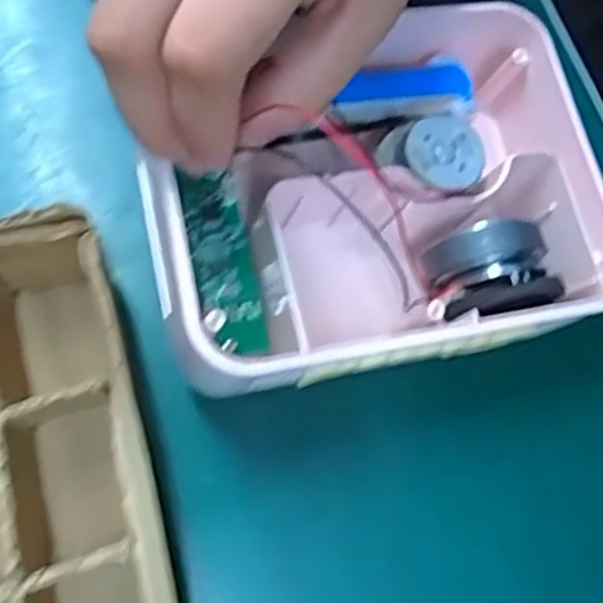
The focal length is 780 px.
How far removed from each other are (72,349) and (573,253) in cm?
15.2

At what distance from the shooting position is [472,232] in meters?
0.22

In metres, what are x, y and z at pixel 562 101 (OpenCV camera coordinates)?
(0.081, -0.063, 0.244)

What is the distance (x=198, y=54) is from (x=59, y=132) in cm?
12.1

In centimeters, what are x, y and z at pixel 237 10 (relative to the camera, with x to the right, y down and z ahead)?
(-1.3, -5.8, 14.9)

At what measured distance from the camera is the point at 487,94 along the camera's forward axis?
26.5cm

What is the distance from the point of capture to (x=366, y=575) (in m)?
0.24

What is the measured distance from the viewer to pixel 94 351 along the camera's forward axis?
23.8 centimetres

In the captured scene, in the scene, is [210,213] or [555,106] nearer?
[210,213]

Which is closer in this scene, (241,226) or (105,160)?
(241,226)

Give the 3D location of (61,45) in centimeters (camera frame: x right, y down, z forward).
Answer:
(-8.4, -9.0, 26.2)

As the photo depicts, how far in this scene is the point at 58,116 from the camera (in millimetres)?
255

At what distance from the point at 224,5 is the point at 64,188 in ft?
0.40

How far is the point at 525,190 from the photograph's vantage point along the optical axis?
0.790ft

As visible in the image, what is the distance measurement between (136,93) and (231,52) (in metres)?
0.03

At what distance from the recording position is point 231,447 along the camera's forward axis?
237mm

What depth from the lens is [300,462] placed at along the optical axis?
24.4 cm

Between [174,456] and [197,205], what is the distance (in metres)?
0.07

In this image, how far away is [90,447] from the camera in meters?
0.22

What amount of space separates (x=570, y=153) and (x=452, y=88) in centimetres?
4.1
